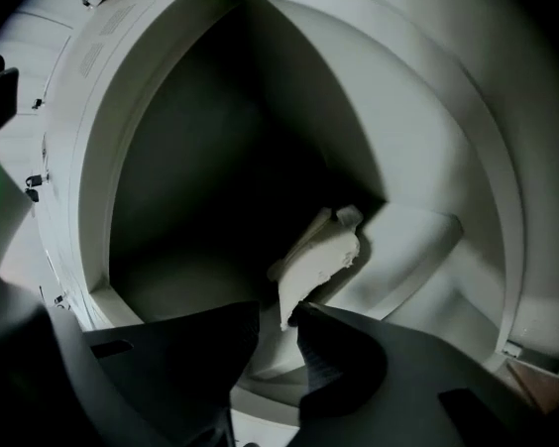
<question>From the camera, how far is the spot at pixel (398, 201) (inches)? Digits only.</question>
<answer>5.7</answer>
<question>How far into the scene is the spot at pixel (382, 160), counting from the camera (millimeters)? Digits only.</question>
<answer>125</answer>
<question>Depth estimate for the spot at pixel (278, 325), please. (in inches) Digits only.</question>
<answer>6.3</answer>
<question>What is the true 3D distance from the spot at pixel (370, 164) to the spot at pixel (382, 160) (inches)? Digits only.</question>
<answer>0.9</answer>
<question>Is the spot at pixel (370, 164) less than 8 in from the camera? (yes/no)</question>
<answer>yes</answer>
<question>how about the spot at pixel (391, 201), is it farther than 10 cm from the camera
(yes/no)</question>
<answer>yes</answer>
